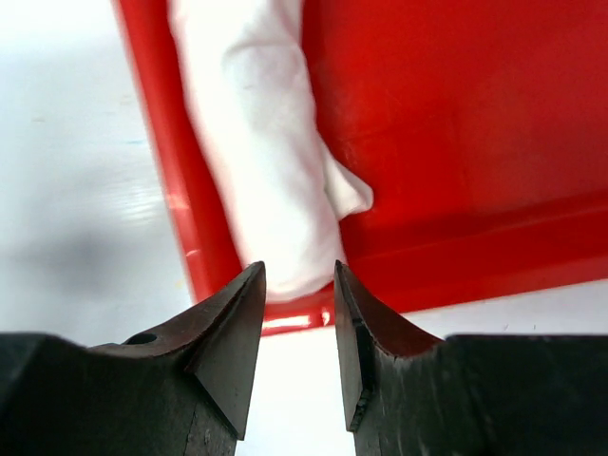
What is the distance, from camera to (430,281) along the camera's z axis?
0.730ft

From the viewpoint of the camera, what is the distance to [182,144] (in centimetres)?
21.8

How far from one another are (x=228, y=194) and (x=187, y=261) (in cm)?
4.7

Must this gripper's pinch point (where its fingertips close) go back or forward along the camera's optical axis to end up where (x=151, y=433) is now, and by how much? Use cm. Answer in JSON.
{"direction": "back", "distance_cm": 9.2}

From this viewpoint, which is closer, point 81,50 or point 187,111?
point 187,111

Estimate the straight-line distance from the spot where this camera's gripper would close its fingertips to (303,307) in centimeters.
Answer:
8.1

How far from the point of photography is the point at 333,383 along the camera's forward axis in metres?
0.294

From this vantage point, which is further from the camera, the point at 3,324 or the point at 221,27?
the point at 3,324

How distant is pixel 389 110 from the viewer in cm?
25.9

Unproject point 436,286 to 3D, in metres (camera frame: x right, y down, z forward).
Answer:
(0.072, 0.035, 0.216)

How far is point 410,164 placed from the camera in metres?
0.262

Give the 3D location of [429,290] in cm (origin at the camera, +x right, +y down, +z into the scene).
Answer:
(6.8, 3.7, 21.6)

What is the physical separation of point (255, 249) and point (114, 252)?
148 millimetres

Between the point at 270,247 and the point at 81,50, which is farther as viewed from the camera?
the point at 81,50

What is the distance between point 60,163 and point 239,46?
196 mm

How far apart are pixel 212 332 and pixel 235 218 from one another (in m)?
0.158

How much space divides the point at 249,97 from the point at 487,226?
0.181 metres

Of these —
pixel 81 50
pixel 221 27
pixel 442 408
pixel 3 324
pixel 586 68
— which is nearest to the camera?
pixel 442 408

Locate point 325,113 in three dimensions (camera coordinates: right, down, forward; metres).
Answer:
(0.010, -0.080, 0.265)

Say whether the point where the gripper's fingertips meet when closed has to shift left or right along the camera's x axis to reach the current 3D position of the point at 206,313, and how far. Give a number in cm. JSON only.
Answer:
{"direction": "left", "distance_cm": 2.1}

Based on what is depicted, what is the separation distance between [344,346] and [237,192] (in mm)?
139

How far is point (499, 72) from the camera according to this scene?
0.245 meters

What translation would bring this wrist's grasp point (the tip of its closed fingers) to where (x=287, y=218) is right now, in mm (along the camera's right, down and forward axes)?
(-9, -23, 74)

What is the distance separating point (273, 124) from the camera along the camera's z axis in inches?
8.59

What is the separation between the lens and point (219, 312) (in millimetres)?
93

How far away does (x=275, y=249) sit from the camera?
22.5 centimetres

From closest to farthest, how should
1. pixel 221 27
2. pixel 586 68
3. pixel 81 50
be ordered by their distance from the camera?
pixel 221 27, pixel 586 68, pixel 81 50
